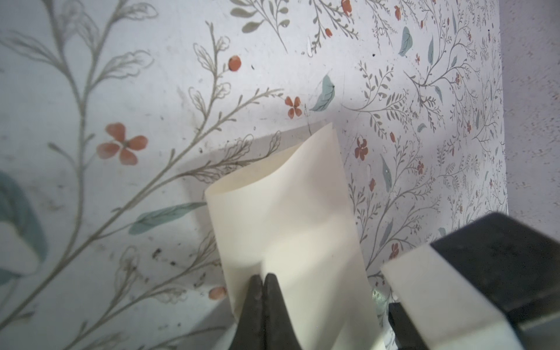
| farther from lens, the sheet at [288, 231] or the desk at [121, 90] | sheet |
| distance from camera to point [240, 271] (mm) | 92 |
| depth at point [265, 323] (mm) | 71 |
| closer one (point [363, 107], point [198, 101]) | point [198, 101] |
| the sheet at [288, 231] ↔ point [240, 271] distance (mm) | 32 |
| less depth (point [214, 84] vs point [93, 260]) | point [93, 260] |
